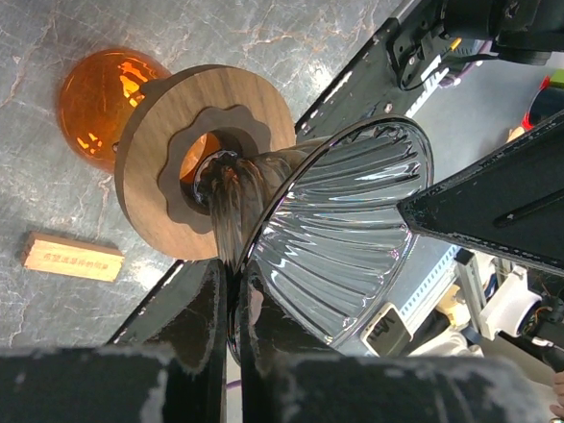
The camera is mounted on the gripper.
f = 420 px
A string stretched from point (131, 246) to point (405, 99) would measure 365 millimetres.
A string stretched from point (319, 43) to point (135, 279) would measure 280 millimetres.
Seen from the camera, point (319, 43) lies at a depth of 399 millimetres.
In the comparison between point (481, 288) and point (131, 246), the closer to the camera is point (131, 246).
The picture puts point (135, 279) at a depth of 371 millimetres.
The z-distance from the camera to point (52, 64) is 258 millimetres.
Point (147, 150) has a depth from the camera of 175 millimetres.
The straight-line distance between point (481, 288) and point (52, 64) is 904 millimetres.
